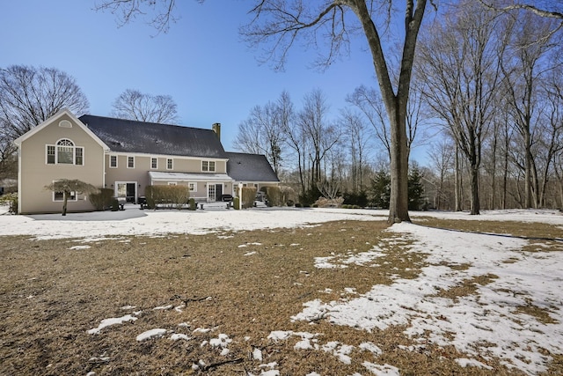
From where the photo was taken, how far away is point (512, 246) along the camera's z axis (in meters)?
5.73

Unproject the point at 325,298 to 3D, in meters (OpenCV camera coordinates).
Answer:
(0.53, 1.34, 3.22)

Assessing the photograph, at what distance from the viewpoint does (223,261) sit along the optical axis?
199 inches

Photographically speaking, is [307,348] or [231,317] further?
[231,317]

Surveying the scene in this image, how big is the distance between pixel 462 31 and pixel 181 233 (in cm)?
1837

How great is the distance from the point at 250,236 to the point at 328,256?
316cm

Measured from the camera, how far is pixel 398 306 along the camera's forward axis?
2.97 m

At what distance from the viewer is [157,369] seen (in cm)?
196

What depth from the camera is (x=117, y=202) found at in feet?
59.3

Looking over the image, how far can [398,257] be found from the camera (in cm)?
514

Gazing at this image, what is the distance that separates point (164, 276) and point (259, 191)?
29.8 meters

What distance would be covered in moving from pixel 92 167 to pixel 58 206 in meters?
3.30

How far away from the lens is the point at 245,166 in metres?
34.8

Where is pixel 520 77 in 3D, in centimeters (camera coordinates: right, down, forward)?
(1769, -814, 1975)

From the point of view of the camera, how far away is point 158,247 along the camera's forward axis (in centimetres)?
628

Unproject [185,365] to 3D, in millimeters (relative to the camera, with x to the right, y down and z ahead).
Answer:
(-720, 1329, 1994)

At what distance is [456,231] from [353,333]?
6.42 m

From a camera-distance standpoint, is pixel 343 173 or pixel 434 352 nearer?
pixel 434 352

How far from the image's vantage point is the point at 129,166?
26219mm

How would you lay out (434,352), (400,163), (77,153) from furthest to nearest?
(77,153)
(400,163)
(434,352)

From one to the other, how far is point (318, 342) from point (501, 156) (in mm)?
35182

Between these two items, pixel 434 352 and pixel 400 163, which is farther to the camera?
pixel 400 163

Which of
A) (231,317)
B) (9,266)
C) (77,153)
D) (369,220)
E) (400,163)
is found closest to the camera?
(231,317)
